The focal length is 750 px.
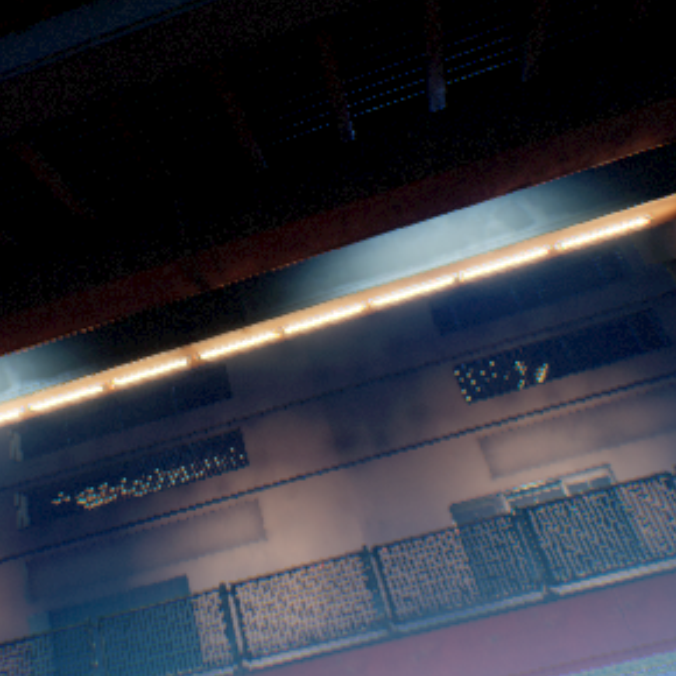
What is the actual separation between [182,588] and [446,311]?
56.3 ft

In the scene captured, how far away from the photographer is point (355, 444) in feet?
113

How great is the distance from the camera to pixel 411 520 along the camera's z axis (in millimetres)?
33501

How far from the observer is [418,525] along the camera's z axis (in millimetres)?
33438

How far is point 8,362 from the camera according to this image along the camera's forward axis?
19.6 meters

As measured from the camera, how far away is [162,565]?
3426cm

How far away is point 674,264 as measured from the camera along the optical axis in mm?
23801

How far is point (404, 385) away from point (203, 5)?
25042 mm

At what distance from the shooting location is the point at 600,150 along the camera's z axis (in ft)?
49.1

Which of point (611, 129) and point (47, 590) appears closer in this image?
point (611, 129)

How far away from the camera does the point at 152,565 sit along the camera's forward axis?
3431 centimetres

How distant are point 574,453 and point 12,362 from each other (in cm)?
2305

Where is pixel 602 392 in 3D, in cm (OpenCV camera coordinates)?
(1023, 169, 3385)

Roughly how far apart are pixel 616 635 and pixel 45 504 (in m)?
29.7

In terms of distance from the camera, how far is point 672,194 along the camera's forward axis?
18.9 meters

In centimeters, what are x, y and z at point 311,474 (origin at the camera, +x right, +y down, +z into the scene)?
(-151, 546, 3423)

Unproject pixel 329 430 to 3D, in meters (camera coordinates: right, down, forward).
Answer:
(-0.70, 3.64, 34.53)

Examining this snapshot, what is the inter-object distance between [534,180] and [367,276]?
16.7ft

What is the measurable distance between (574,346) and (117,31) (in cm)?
2784
